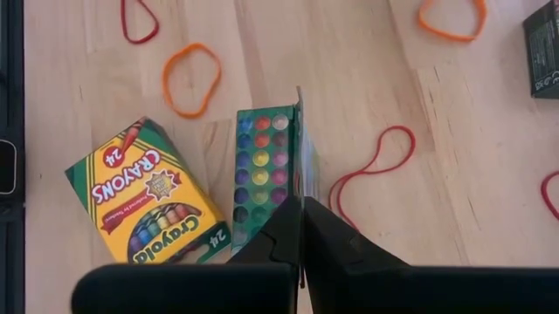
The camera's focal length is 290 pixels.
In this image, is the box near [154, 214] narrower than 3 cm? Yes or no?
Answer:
no
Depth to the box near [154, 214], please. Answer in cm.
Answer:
about 19.7 cm
